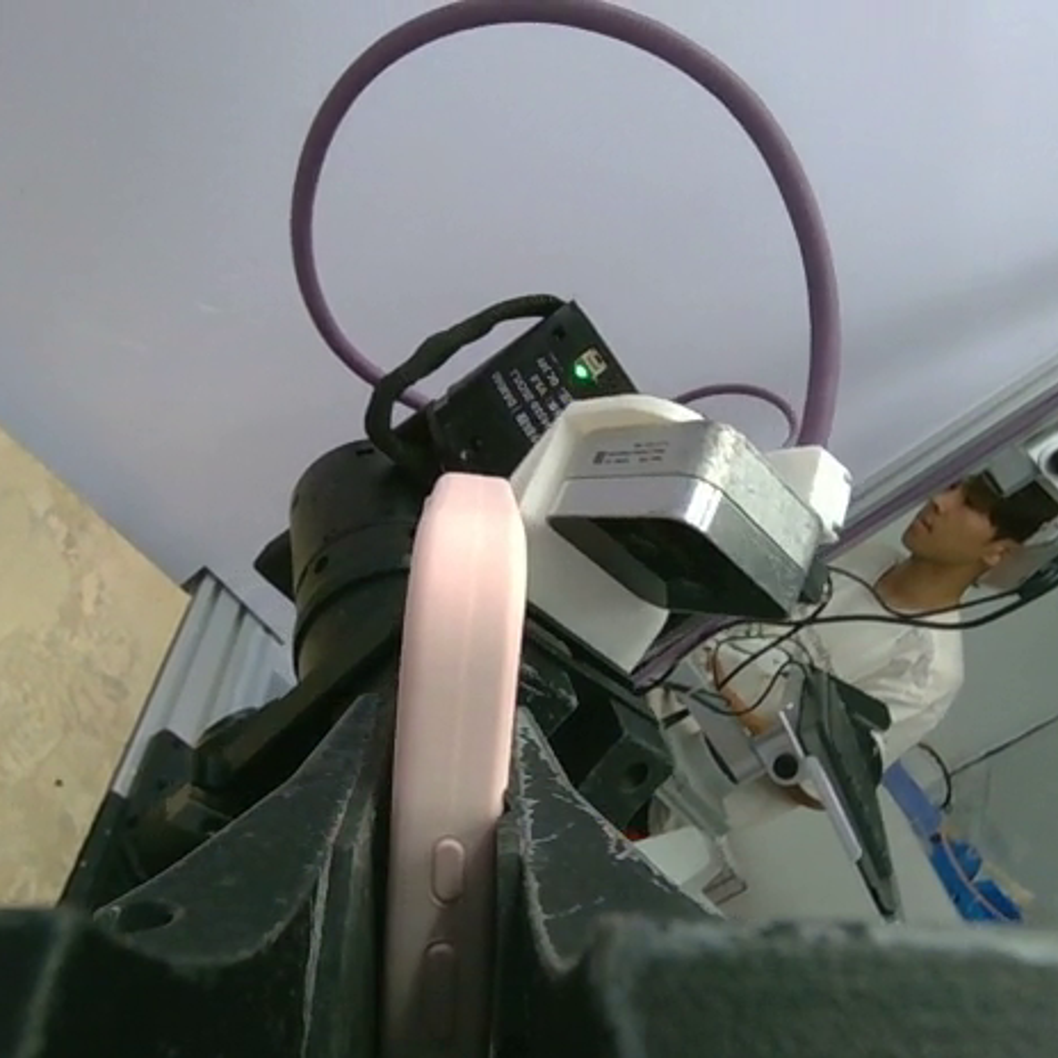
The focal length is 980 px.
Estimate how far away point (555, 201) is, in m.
0.71
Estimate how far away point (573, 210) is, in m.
0.71
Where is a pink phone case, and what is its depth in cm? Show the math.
Position in the image: (470, 541)
Opposite edges: (392, 781), (505, 790)
Size in pixels = √((505 - 392)² + (790 - 781)²) = 113 px
Physical size ≈ 1.2 cm
Depth = focal length × physical size / size in pixels = 980 × 1.2 / 113 = 10.4 cm
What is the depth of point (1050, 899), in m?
2.73
